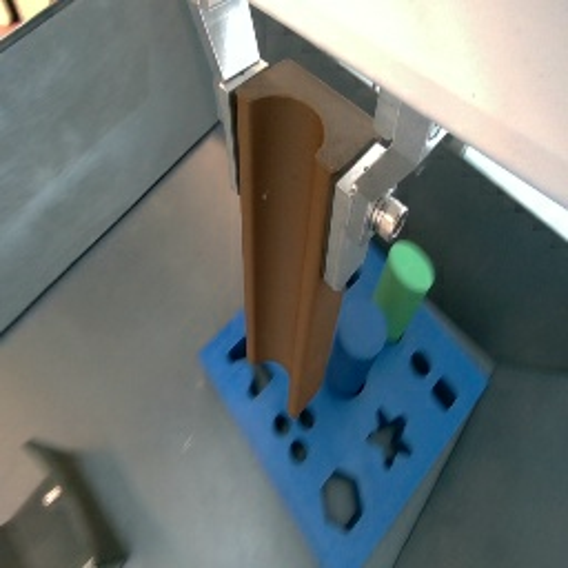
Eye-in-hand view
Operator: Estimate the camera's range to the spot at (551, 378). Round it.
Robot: The distance from the camera to the spot at (551, 378) is 37 centimeters.
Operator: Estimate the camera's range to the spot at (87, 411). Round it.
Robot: The distance from the camera to the spot at (87, 411) is 43 centimeters.
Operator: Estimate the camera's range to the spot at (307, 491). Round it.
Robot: The distance from the camera to the spot at (307, 491) is 34 centimeters.
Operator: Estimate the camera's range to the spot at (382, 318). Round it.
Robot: The distance from the camera to the spot at (382, 318) is 30 centimeters.
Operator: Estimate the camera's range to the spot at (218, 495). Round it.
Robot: The distance from the camera to the spot at (218, 495) is 39 centimeters.
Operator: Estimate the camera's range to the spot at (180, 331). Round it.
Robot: The distance from the camera to the spot at (180, 331) is 46 centimeters.
